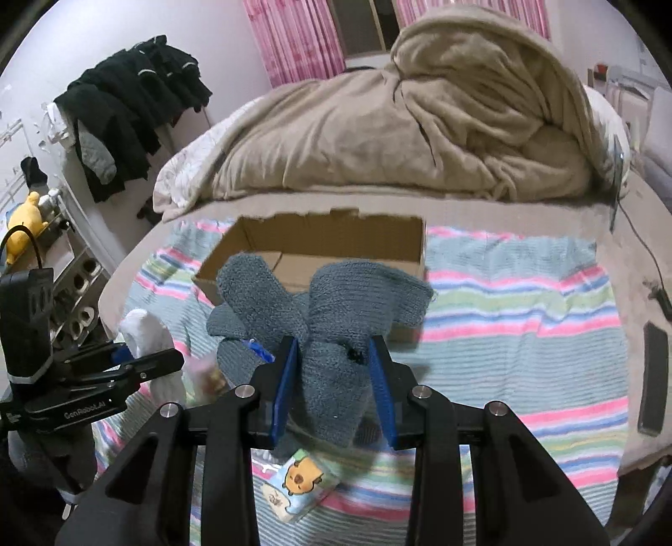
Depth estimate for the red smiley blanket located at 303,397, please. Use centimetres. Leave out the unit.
Not found.
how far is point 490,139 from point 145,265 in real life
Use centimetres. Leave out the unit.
70.1
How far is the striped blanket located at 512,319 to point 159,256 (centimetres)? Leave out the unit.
56.2
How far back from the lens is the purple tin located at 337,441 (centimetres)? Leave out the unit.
Not in the image.
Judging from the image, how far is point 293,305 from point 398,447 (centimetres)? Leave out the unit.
7.9
